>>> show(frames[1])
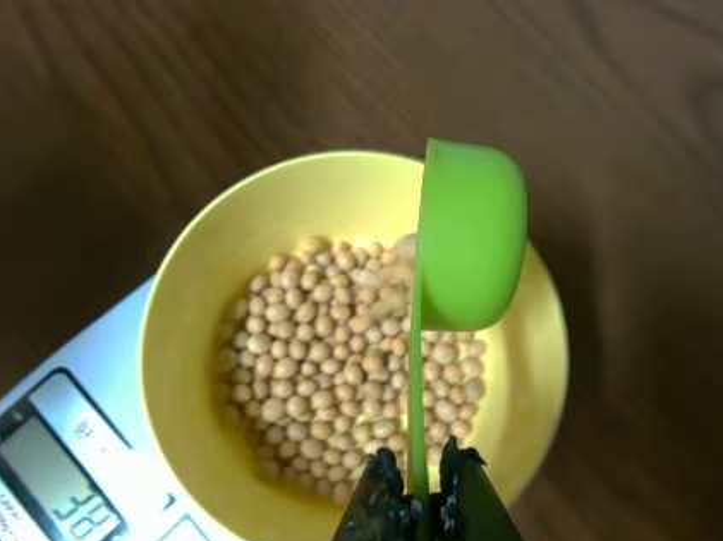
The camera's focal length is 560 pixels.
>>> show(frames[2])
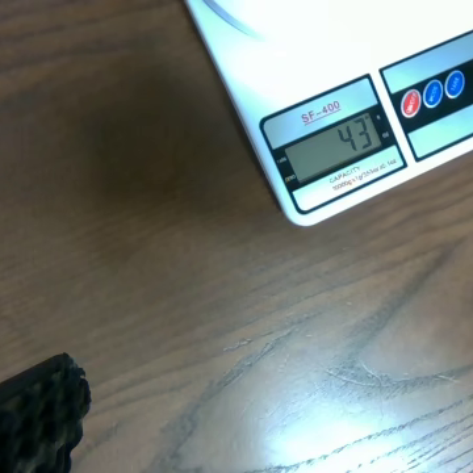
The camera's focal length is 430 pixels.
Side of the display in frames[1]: left.
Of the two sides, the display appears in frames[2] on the right.
